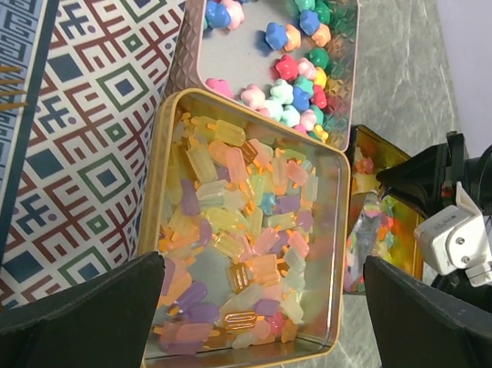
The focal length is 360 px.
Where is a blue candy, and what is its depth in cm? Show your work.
Location: (276, 40)
Endpoints: (272, 23), (279, 49)
Size in the image = √((279 − 272)² + (49 − 23)²) = 27 px
True size ≈ 2.3 cm
Distance = focal length × true size ÷ size in the image = 360 × 2.3 ÷ 27 = 30.7 cm
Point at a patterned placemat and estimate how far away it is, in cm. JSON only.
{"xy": [75, 211], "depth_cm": 22.2}
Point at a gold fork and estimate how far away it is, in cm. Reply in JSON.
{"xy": [2, 104], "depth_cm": 19.7}
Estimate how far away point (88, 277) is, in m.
0.227
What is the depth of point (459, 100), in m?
0.704
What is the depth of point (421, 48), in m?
0.577
